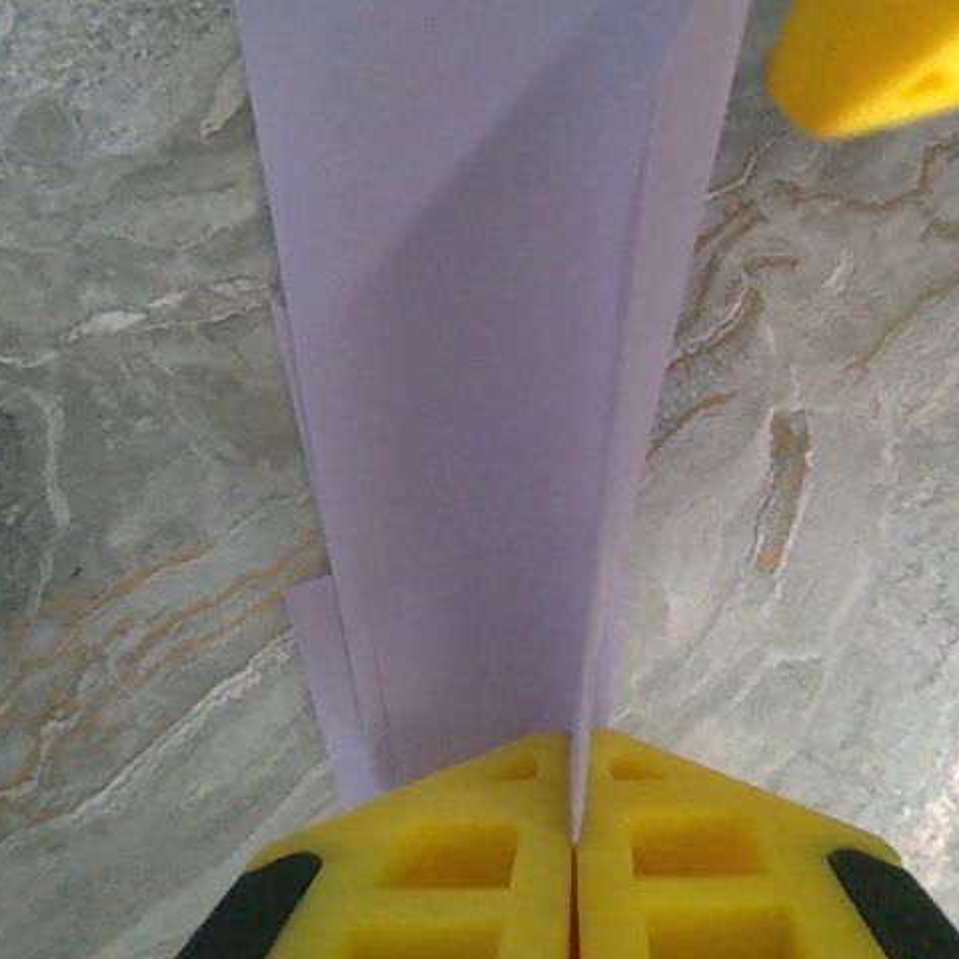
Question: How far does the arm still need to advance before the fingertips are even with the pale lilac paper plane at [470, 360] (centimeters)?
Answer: 4 cm

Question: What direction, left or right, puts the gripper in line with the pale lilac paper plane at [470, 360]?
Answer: left

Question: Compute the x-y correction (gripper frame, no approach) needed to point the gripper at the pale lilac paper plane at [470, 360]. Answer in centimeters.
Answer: left: 1 cm; up: 4 cm

